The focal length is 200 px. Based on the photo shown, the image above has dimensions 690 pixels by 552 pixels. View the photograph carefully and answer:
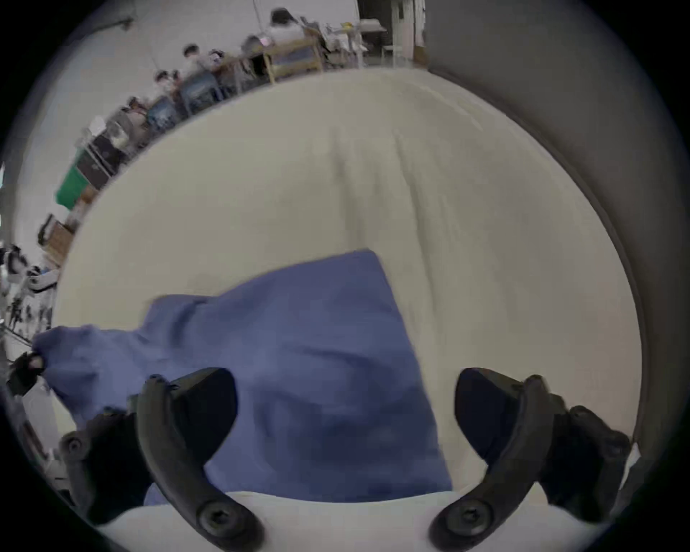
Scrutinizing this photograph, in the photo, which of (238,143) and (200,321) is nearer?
(200,321)

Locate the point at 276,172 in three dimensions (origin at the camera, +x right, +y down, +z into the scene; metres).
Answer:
(-0.083, -0.128, 0.223)

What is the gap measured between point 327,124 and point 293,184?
0.510 feet

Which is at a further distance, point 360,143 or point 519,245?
point 360,143

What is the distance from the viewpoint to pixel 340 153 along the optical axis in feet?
0.740

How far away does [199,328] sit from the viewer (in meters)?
0.138

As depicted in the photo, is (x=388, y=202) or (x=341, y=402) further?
(x=388, y=202)

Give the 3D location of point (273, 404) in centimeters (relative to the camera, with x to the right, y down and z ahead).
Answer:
(-4.7, 8.4, 11.3)

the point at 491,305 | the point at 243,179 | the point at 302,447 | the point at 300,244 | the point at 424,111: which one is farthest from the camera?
the point at 424,111

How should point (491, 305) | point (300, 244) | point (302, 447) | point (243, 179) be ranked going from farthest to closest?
1. point (243, 179)
2. point (300, 244)
3. point (491, 305)
4. point (302, 447)

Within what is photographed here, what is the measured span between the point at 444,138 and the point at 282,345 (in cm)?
32.4

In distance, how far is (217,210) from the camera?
0.686ft

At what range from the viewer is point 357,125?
0.258 m

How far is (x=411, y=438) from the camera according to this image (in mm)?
101

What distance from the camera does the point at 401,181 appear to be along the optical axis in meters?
0.194

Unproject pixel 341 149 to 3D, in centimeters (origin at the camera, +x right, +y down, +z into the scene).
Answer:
(-0.4, -16.3, 23.0)

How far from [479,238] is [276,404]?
209mm

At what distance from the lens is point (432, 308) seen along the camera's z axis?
0.138m

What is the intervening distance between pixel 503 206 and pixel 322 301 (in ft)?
0.693

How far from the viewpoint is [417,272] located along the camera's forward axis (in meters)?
0.151

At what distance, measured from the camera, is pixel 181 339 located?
133 mm

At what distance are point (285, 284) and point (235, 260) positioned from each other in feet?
0.217

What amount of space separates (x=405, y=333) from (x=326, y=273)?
0.071 m
